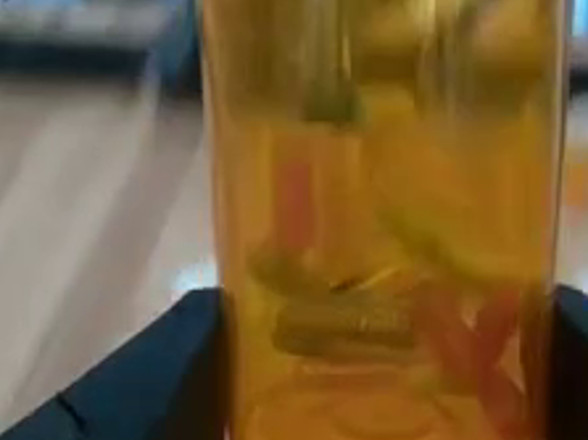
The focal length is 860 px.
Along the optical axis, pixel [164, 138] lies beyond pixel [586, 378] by 0.53 metres.
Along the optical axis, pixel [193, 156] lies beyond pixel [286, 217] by 0.50 metres.
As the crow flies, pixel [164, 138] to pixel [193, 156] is 0.04 metres.
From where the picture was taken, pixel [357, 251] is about 0.09 metres away.
